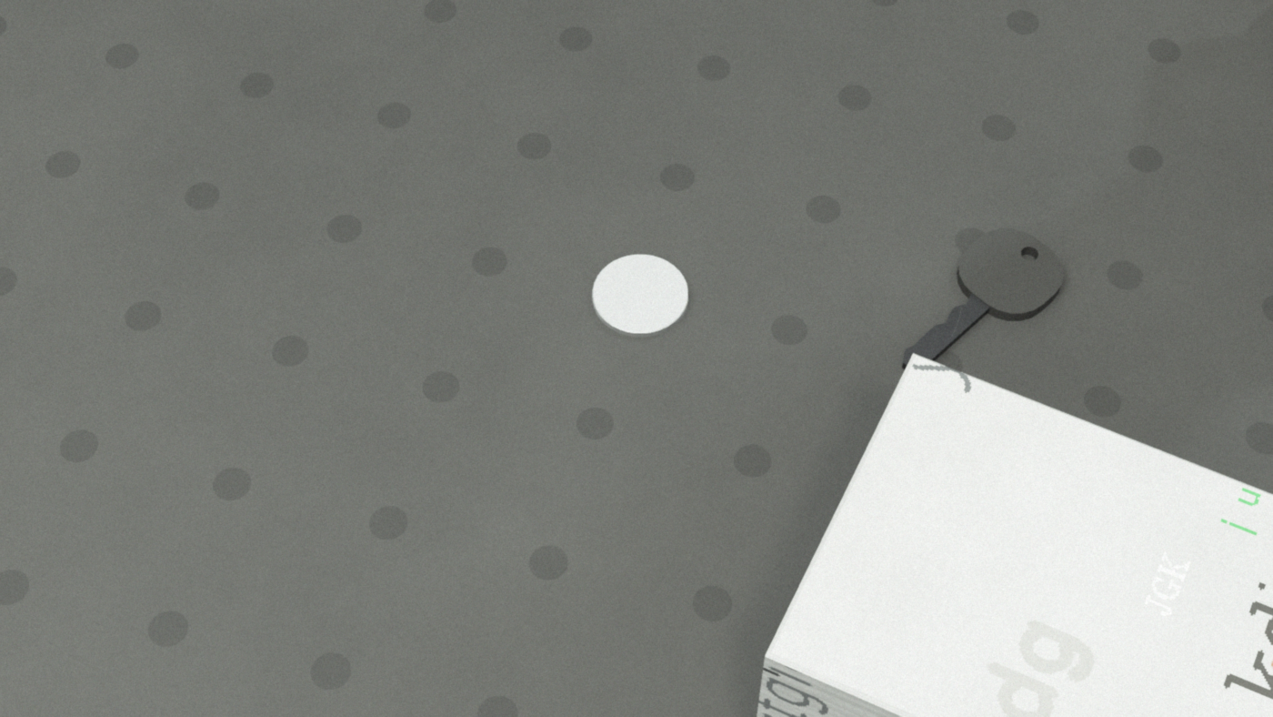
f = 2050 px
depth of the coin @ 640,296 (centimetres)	46.2
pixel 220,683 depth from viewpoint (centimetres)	41.2
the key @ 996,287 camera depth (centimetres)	46.2
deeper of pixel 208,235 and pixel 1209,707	pixel 208,235
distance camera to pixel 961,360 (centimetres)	45.5
